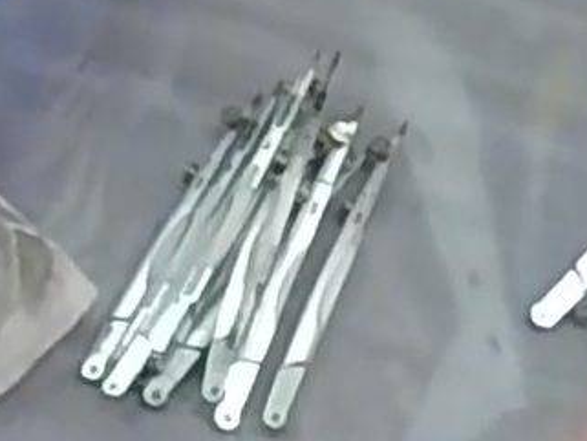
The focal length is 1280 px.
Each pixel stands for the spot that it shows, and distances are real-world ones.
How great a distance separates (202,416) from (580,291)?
4.40 inches

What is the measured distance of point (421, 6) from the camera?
0.43 metres

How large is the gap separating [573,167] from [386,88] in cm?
6.4

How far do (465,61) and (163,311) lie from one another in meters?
0.13

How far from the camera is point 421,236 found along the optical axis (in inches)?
14.98

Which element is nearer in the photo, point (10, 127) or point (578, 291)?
point (578, 291)

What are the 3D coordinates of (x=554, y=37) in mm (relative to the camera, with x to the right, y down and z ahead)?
(86, -60, 419)

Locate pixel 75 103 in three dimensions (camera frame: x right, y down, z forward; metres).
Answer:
(-0.071, -0.038, 0.416)

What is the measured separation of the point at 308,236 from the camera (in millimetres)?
374

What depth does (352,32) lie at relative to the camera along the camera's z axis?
423 mm

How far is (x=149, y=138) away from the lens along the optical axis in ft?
1.34

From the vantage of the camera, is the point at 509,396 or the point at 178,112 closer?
the point at 509,396

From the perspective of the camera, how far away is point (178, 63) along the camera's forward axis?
422 mm

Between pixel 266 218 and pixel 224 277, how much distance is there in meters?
0.02

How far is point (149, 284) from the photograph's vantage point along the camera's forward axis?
1.215 ft

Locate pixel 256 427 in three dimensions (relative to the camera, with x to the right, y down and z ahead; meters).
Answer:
(-0.010, 0.056, 0.346)

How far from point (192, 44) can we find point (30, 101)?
0.06 m

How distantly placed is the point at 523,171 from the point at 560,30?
0.06 metres

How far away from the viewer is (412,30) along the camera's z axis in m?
0.42

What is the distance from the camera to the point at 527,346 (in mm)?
358
